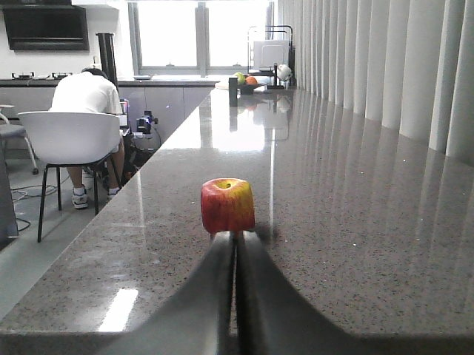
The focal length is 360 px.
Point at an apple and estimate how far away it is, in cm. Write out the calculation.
Location: (226, 197)
Opposite edges: (200, 207), (253, 202)
Span in the image = sqrt((253 - 200)**2 + (207 - 202)**2) = 53 px
Physical span ~ 6.2 cm
Distance from the camera = focal length * physical span / span in the image = 360 * 6.2 / 53 = 42.1 cm
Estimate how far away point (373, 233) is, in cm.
45.9
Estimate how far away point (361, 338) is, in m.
0.300
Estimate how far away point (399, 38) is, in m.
1.100
